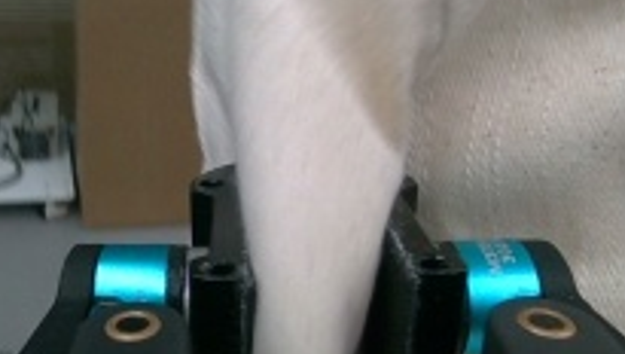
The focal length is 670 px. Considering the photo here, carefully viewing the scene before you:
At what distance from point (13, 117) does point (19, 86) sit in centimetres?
18.8

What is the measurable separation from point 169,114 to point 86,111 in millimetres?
225

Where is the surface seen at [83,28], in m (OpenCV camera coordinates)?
(-0.592, -0.383, 1.660)

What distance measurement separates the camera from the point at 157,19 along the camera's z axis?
1.694 meters

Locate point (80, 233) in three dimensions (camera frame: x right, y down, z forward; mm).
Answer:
(-677, 164, 1864)

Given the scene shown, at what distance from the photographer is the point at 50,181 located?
1.950m

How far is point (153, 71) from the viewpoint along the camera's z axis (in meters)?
1.753

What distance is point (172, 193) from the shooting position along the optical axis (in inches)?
75.50

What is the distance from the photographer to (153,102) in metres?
1.789

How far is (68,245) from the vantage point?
1790 mm

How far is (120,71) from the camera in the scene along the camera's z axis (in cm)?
173.1

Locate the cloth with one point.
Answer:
[300,334]

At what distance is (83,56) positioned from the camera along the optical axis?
169.1 cm
